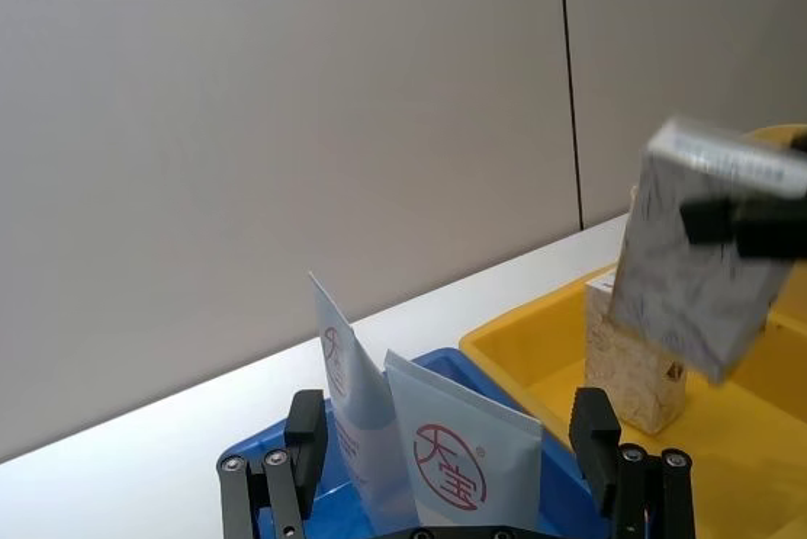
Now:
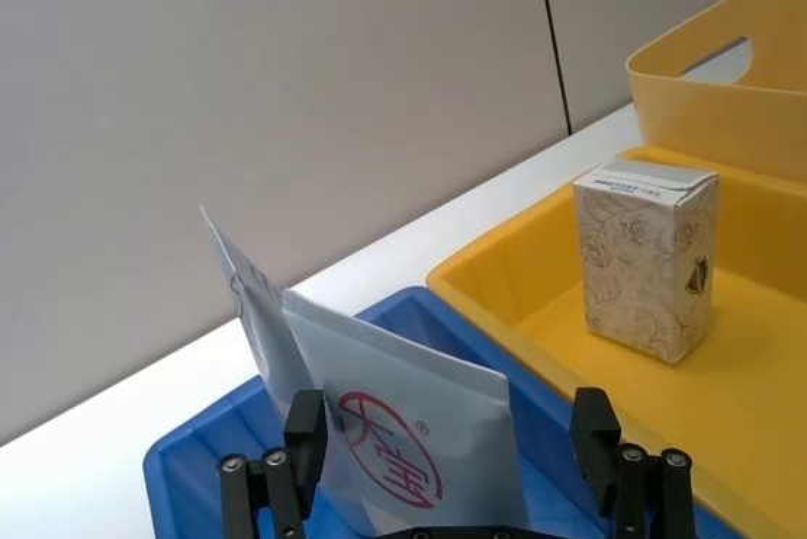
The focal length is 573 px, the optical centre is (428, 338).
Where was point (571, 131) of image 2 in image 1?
[582, 227]
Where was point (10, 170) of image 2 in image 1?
[126, 212]
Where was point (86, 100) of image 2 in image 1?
[196, 164]
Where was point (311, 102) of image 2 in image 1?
[371, 182]
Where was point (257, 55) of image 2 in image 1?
[335, 142]
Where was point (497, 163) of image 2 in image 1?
[516, 247]
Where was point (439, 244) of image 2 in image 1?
[462, 312]
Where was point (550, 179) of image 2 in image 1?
[562, 267]
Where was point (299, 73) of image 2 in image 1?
[366, 158]
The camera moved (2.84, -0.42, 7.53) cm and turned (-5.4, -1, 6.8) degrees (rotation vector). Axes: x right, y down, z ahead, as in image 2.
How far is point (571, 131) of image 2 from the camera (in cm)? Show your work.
Match in image 1: (582, 227)
Lens distortion: small
Corrected for the turn = (582, 227) rotated by (5.4, 1, -6.8) degrees = (579, 150)
Parallax in y = 150 − 131 = 19 px
Pixels from centre = 150 − 338 = -188 px
Depth = (focal length × move down − pixels from centre × move ahead) / parallax = (573 × (-0.42) − (-188) × 7.53) / 19 = (-240.66 − (-1415.64)) / 19 = 1174.98 / 19 = 61.8 cm
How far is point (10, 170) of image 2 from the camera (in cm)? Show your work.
Match in image 1: (126, 212)
Lens distortion: small
Corrected for the turn = (126, 212) rotated by (5.4, 1, -6.8) degrees = (116, 193)
Parallax in x = 116 − 10 = 106 px
Pixels from centre = 116 − 428 = -312 px
Depth = (focal length × move right − pixels from centre × move ahead) / parallax = (573 × 2.84 − (-312) × 7.53) / 106 = (1627.32 − (-2349.36)) / 106 = 3976.68 / 106 = 37.5 cm
